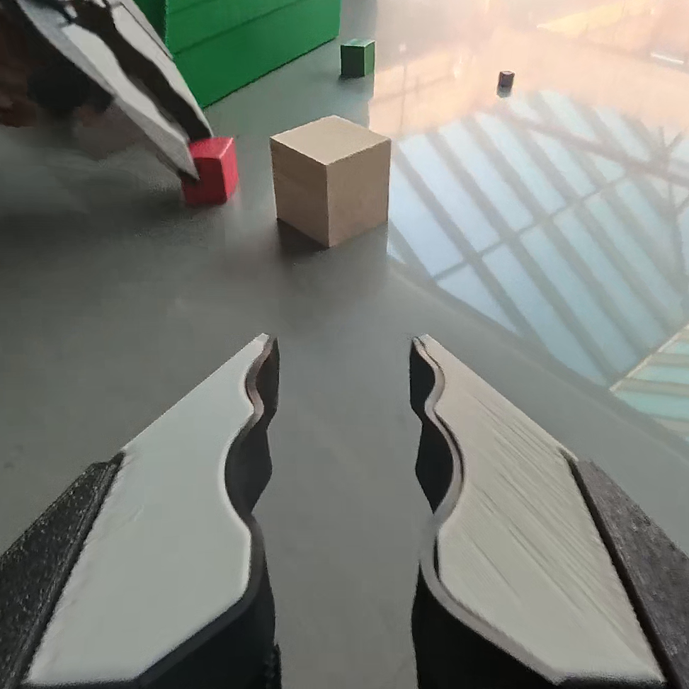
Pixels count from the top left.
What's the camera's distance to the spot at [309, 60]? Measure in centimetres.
61 cm.

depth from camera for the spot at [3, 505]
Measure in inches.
8 in.

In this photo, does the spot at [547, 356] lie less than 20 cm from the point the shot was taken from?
No.

